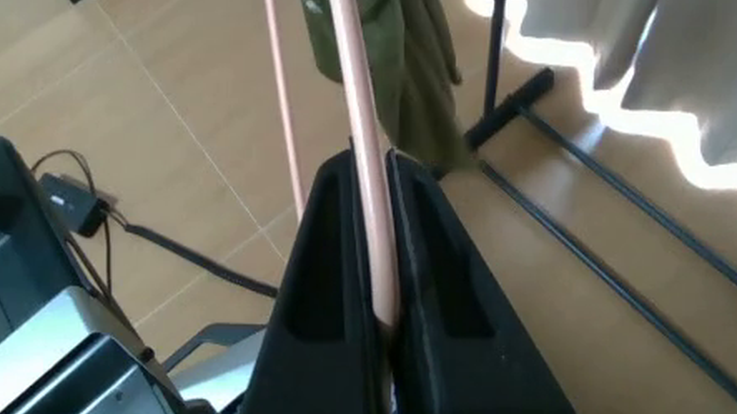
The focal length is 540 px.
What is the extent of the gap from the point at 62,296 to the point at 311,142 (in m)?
0.90

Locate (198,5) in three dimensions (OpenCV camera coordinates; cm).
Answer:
(-48.4, -57.5, 148.7)

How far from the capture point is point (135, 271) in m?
1.23

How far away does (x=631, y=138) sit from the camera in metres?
1.13

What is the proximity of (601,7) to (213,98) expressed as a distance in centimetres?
90.9

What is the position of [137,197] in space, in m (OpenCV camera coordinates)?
(-0.577, -0.025, 1.304)

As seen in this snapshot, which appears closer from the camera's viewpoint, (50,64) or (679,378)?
(679,378)

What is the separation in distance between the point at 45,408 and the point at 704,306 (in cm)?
104.0

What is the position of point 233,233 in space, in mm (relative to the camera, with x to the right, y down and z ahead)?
(-308, 60, 1214)

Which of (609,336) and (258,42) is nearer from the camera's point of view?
(609,336)

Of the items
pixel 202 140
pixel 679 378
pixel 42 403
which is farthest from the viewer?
pixel 202 140

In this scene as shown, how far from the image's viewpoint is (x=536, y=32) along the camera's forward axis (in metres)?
1.26

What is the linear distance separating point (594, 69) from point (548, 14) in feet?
0.52

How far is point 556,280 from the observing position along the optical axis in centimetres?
106.1

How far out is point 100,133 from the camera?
1.40m

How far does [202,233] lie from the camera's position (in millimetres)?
1231

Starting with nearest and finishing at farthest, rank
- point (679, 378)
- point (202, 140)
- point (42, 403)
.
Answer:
1. point (42, 403)
2. point (679, 378)
3. point (202, 140)

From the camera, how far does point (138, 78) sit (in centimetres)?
144.1

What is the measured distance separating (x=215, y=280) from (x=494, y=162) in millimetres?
663

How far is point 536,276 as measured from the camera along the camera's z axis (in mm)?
1070

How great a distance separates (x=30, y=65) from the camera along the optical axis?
155.8cm

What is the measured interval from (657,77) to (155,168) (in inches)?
45.18
